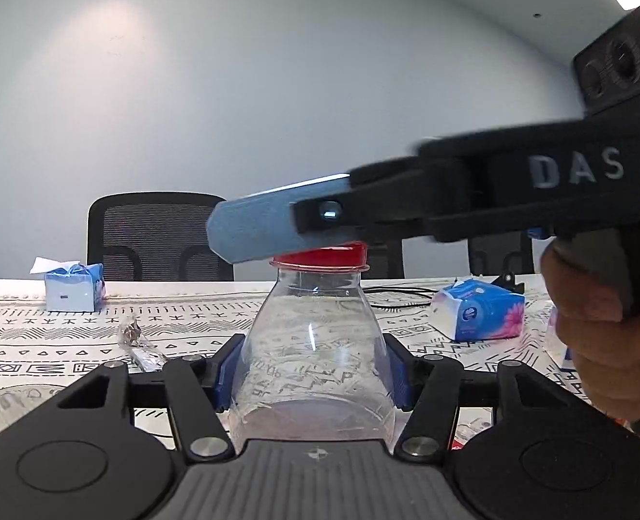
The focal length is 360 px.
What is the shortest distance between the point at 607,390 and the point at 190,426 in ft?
0.464

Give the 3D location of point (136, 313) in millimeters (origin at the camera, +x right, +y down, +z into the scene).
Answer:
(-318, 93, 562)

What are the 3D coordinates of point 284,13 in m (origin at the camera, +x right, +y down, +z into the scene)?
(-0.188, -1.350, 1.635)

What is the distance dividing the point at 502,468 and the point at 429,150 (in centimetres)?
6.1

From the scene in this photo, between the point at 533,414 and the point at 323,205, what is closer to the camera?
the point at 533,414

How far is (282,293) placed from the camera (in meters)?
0.115

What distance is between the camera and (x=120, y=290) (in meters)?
0.716

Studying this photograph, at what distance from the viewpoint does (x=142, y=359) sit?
0.336 metres

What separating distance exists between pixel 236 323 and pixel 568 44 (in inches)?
141.84

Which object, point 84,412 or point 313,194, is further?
point 313,194

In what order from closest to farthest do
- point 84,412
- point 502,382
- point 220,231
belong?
point 84,412 → point 502,382 → point 220,231

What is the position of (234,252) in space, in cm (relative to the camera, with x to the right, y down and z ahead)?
(-2.6, -0.2, 10.6)

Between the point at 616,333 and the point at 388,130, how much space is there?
196.4cm

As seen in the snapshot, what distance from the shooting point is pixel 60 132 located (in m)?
1.284

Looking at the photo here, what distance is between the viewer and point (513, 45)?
89.55 inches

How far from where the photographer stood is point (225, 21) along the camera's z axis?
152.9 cm

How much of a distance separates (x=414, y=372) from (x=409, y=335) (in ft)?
1.472

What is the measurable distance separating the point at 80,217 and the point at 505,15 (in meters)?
3.225

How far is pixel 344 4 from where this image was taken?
5.731ft

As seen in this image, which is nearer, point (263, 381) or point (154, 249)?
point (263, 381)

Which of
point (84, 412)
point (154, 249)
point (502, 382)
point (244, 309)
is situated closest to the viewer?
point (84, 412)

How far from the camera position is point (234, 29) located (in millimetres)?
1550

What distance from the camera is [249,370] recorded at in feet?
0.353
